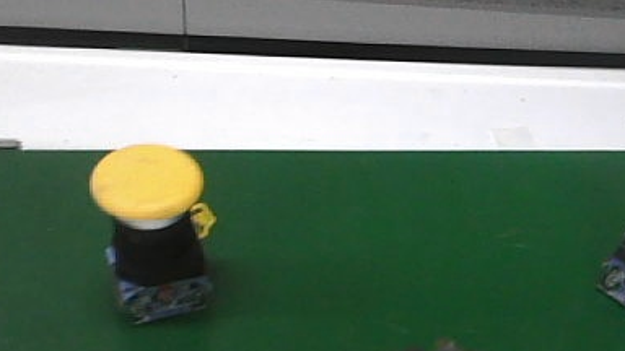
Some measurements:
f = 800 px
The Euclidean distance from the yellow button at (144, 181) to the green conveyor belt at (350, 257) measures 11.3 centimetres.
